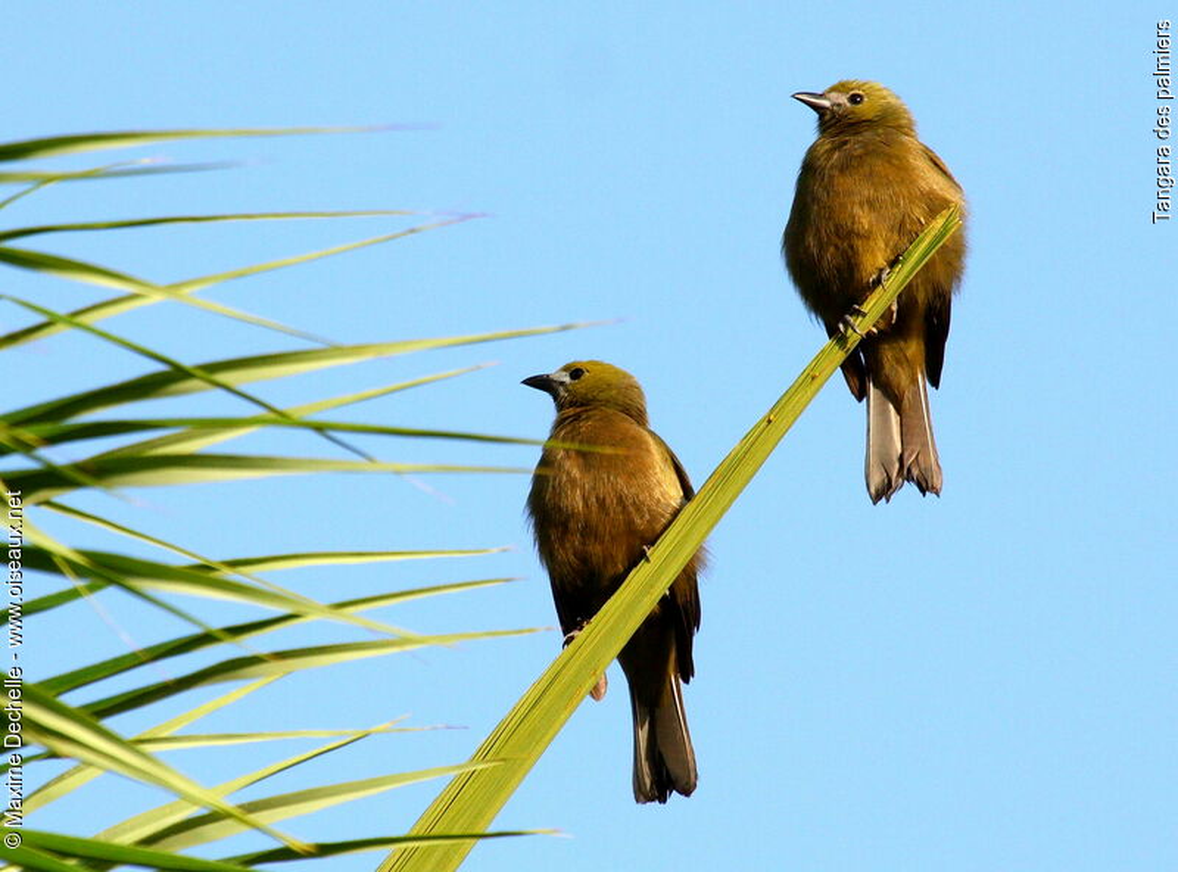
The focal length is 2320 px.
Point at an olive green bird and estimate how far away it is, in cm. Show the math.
Position in the image: (607, 542)
Edge pixels: (576, 361), (669, 794)
Size in the image = √((669 - 576)² + (794 - 361)²) = 443 px
Physical size ≈ 16.5 cm
Distance = focal length · physical size / size in the image = 2320 · 16.5 / 443 = 86.4 cm
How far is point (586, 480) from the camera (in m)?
0.845
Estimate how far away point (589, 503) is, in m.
0.843
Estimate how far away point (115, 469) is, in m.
0.435
